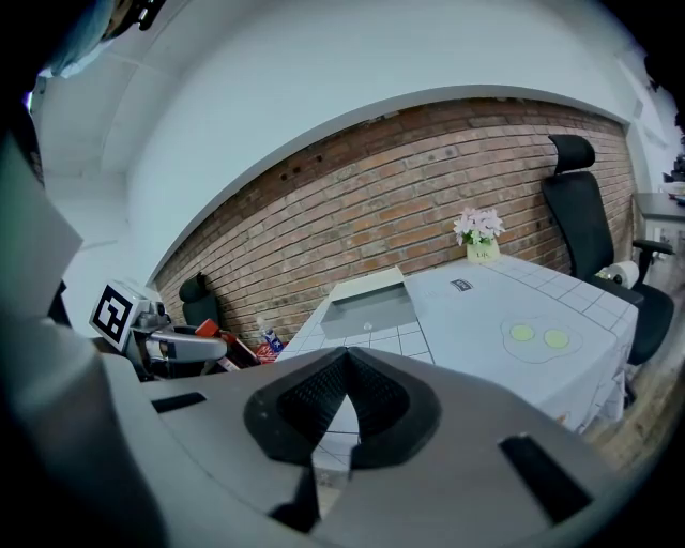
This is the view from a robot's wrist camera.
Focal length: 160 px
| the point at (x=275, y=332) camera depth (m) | 0.949 |
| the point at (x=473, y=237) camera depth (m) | 0.449 |
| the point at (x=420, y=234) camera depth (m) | 0.633 |
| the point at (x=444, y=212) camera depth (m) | 0.587 |
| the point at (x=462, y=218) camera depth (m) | 0.466 |
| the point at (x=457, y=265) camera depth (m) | 0.567 |
